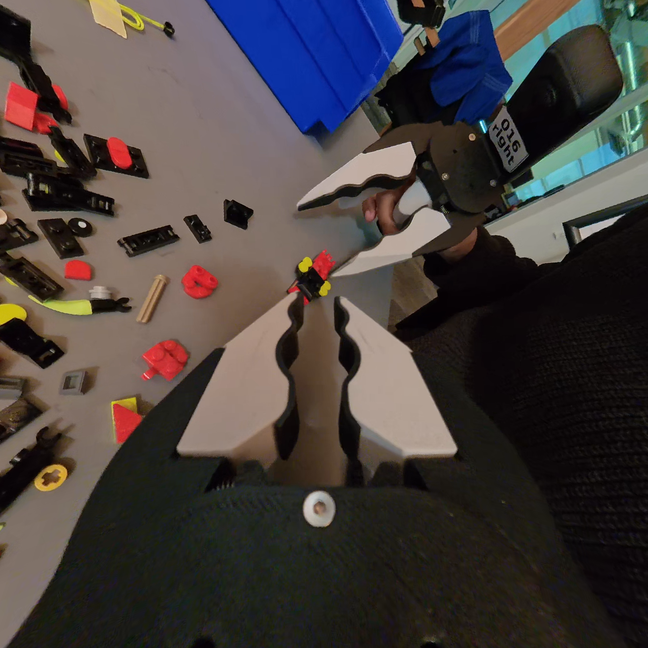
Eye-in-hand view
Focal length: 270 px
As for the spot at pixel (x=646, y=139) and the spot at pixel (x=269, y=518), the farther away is the spot at pixel (x=646, y=139).
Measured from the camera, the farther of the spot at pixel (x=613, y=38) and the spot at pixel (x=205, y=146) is the spot at pixel (x=613, y=38).
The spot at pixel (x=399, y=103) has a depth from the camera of 187.9 cm.
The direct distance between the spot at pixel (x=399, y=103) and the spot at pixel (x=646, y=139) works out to 396.8 cm.
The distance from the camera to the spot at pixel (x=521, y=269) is 32.6 cm.
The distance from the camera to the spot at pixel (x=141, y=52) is 17.3 cm.
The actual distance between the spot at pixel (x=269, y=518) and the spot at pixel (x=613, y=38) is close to 674.0 cm.
